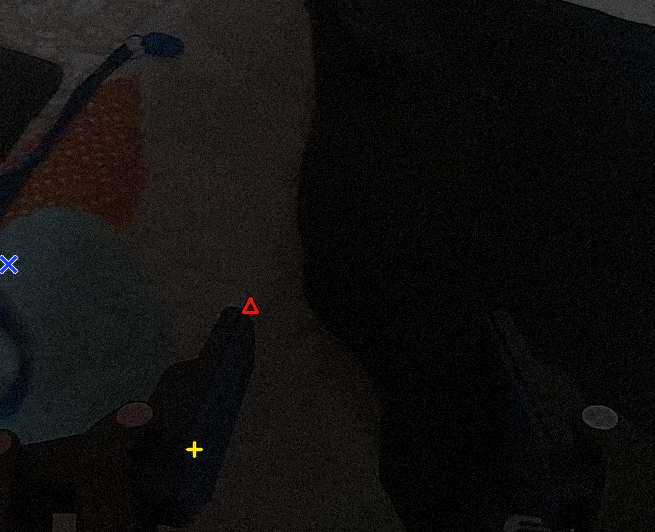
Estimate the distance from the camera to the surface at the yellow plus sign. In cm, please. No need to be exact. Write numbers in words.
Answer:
eight centimetres
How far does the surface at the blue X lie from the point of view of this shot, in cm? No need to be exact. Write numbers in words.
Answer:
fourteen centimetres
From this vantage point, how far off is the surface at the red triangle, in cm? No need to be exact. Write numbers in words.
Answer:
fifteen centimetres
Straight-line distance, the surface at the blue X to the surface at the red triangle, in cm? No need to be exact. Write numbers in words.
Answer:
eight centimetres
